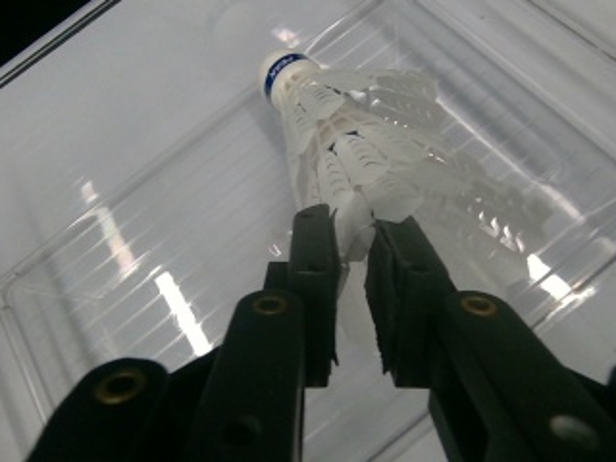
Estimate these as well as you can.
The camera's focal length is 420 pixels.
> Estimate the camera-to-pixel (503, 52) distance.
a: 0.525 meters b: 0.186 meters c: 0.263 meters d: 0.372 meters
b
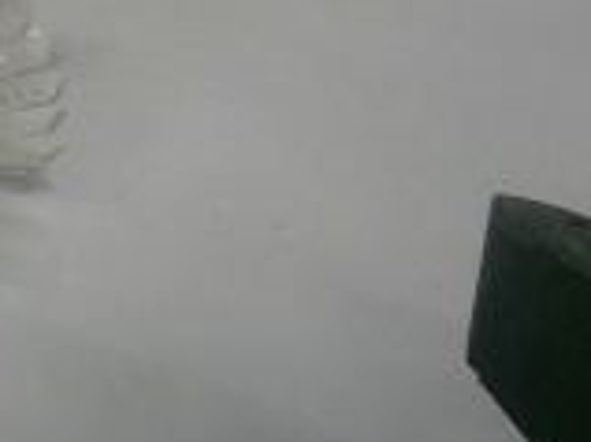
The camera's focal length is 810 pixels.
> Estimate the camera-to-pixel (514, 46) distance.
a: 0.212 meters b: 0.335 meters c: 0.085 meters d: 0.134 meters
a
